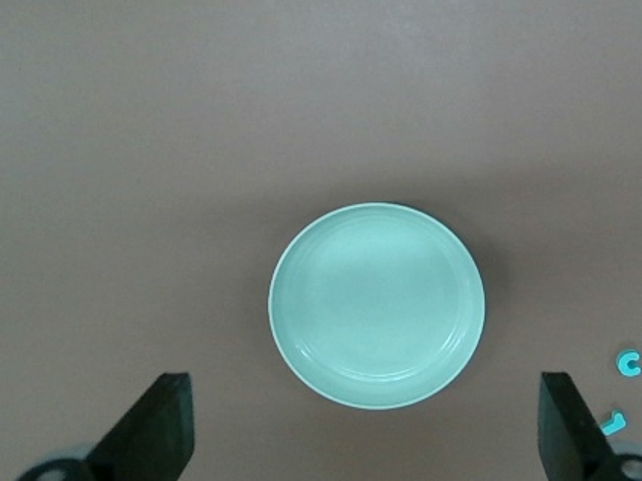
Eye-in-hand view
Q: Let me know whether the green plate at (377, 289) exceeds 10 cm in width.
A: Yes.
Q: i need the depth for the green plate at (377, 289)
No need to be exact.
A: 56 cm.
